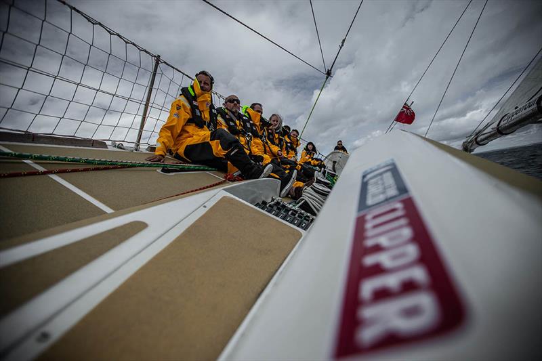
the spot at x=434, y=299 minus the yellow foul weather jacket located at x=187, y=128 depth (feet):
-6
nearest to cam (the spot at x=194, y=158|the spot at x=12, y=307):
spot at x=12, y=307
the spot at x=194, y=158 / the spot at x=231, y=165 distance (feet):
1
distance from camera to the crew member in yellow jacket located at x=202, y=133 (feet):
7
